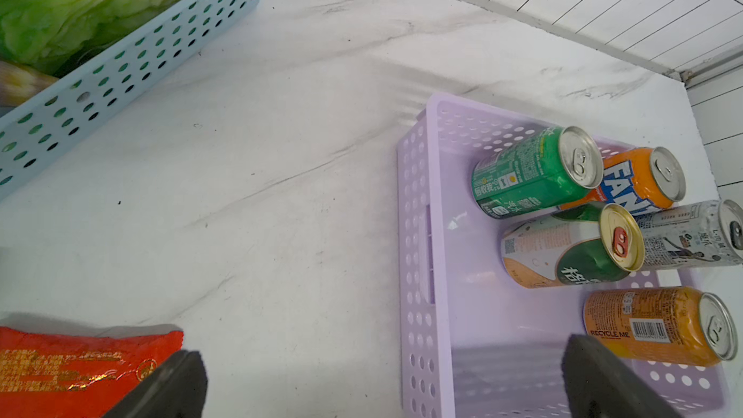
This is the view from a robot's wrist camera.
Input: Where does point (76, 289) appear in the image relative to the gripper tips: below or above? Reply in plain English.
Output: Point (76, 289) appears above the gripper tips in the image.
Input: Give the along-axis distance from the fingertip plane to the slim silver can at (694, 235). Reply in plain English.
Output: The gripper's remaining advance to be level with the slim silver can at (694, 235) is 201 mm.
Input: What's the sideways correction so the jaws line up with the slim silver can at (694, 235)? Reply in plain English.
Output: The lateral move that lines the hand up with the slim silver can at (694, 235) is 303 mm to the right.
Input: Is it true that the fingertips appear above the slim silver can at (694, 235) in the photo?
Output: No.
